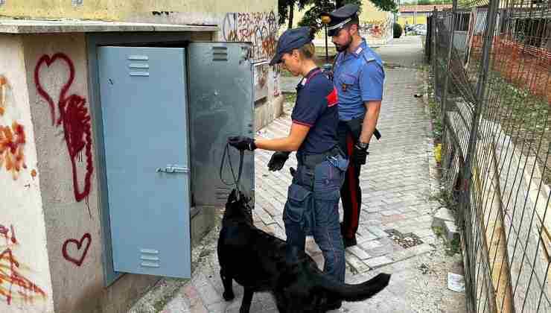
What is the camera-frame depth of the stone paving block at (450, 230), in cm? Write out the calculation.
Edges: (448, 220), (454, 239)
Real size across the view ~ 18.4 cm
Size in the image = sqrt((454 - 448)**2 + (239 - 220)**2) = 20 px
Focal length ~ 470 px
Distance = focal length * real size / size in the image = 470 * 18.4 / 20 = 432.4 cm
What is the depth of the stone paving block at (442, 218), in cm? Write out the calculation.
Edges: (432, 220), (455, 220)
Real size across the view ~ 22.3 cm
Size in the image = 455 - 432 = 23 px
Distance = focal length * real size / size in the image = 470 * 22.3 / 23 = 455.7 cm
